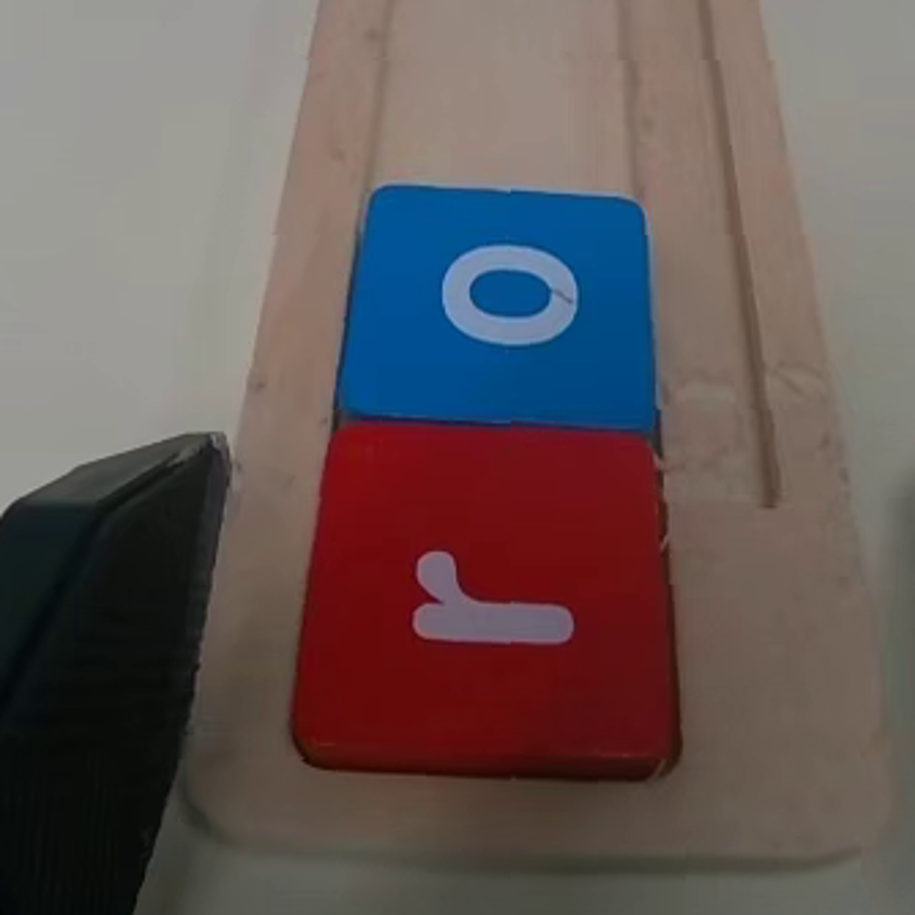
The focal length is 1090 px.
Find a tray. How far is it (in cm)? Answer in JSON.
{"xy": [512, 69], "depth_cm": 14.1}
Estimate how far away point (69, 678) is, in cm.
6.8
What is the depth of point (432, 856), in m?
0.088
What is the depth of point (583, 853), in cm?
8.7
